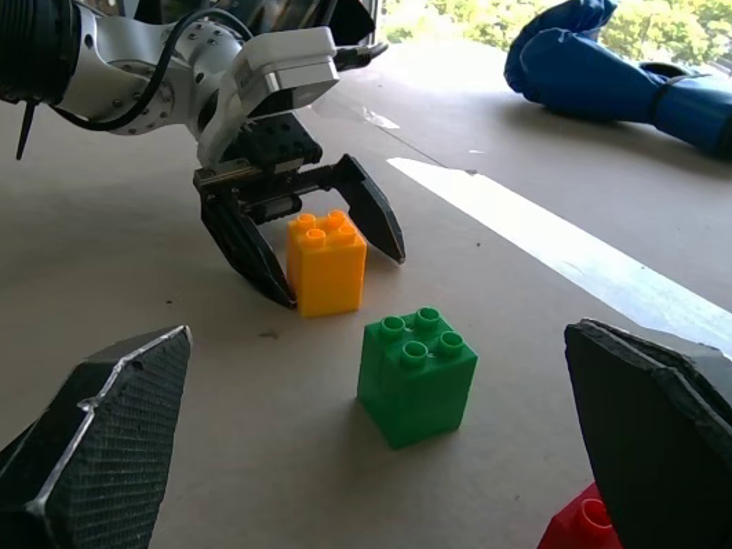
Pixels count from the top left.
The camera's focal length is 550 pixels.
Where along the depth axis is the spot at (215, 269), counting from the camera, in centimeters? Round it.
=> The camera is separated from the spot at (215, 269) by 29 cm.
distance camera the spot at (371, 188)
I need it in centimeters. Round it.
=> From the lens, the spot at (371, 188) is about 31 cm away.
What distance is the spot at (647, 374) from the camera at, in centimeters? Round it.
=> The distance between the lens and the spot at (647, 374) is 8 cm.
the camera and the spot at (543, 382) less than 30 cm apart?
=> yes
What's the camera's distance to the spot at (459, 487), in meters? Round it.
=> The spot at (459, 487) has a depth from the camera of 0.19 m.
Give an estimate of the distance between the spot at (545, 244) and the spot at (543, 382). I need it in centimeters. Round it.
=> Measured point to point, the spot at (545, 244) and the spot at (543, 382) are 12 cm apart.
